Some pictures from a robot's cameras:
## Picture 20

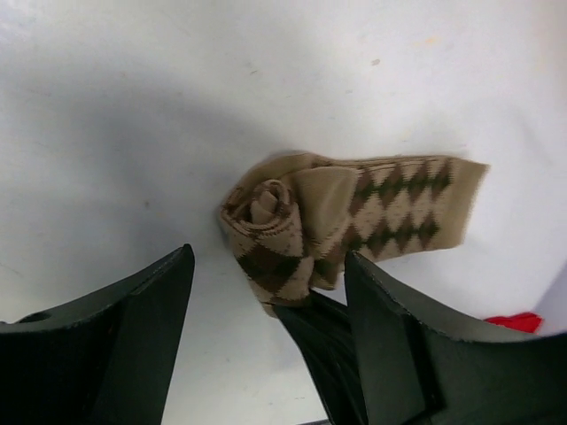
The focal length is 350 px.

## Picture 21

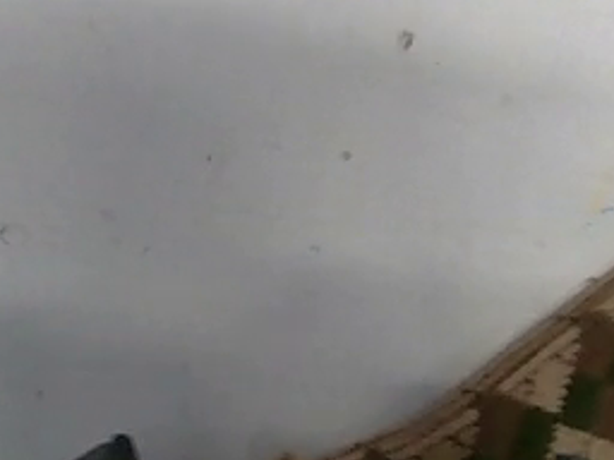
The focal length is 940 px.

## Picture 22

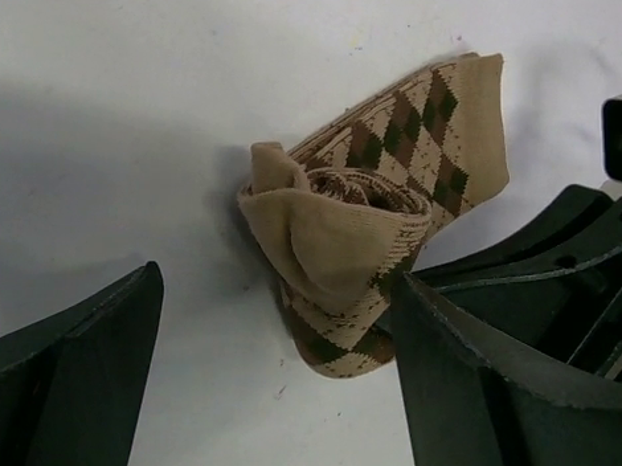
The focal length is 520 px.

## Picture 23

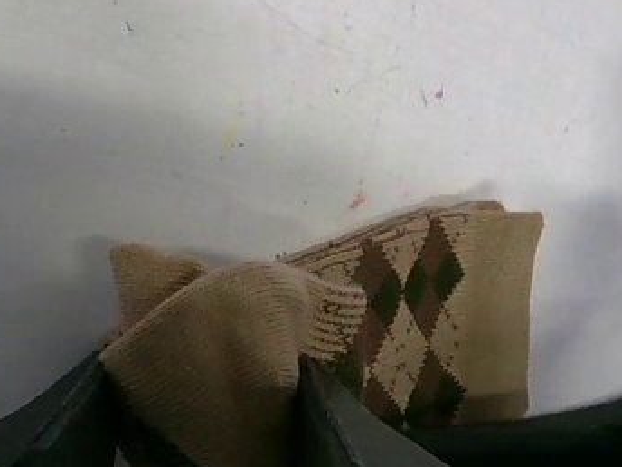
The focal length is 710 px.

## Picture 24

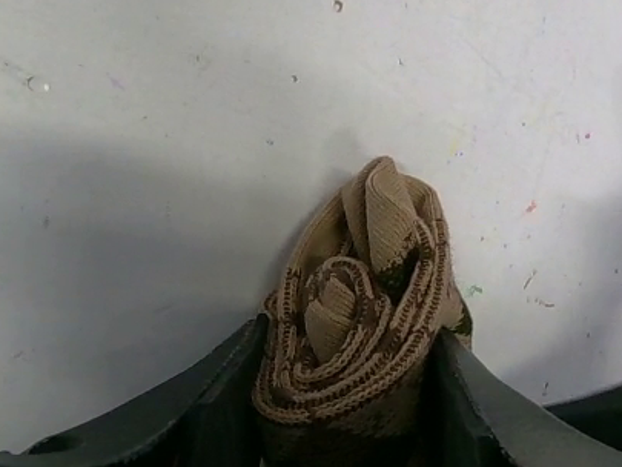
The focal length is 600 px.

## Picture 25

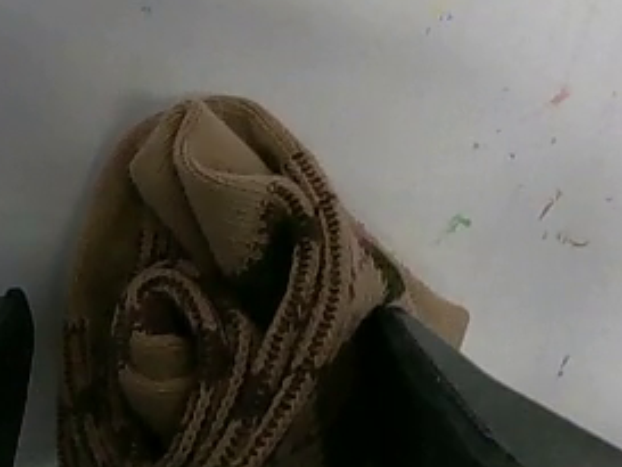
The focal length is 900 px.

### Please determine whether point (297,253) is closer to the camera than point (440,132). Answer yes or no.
Yes.

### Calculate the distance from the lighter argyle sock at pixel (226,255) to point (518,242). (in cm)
The distance is about 10.8 cm.

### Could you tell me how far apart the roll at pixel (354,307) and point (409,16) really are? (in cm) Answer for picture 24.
8.7 cm or so.

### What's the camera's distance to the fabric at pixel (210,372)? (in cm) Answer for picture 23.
Looks like 13.3 cm.

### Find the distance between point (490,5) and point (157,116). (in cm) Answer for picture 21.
Around 6.6 cm, point to point.

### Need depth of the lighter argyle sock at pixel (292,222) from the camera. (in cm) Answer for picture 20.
Somewhere near 16.9 cm.

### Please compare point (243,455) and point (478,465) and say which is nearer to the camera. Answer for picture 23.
Pretty sure it's point (243,455).

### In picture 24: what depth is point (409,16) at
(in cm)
Around 17.0 cm.

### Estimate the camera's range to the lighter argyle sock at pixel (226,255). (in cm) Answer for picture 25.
13.5 cm.

